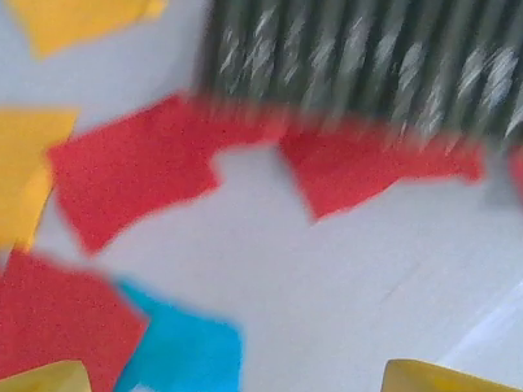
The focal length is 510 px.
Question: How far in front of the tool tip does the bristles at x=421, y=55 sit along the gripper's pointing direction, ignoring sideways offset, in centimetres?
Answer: 6.2

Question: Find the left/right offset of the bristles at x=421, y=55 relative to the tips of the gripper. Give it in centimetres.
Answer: right by 4.7

